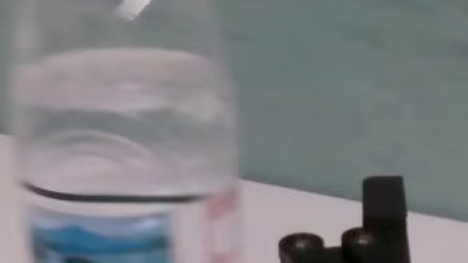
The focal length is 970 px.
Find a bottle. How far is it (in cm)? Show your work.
Location: (122, 98)
Edge pixels: (12, 125), (233, 112)
Apparent size = sqrt((233 - 12)^2 + (125 - 112)^2) = 221 px
Actual size ≈ 6.0 cm
Distance from the camera = focal length * actual size / apparent size = 970 * 6.0 / 221 = 26.3 cm
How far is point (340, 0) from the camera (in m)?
0.57
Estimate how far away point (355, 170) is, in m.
0.59
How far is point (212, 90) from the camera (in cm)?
27.6
